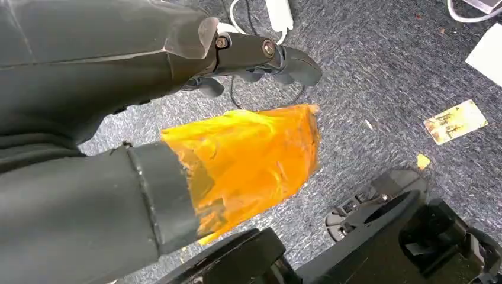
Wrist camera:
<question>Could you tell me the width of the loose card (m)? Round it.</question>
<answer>0.06</answer>
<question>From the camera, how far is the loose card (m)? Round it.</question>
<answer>0.49</answer>
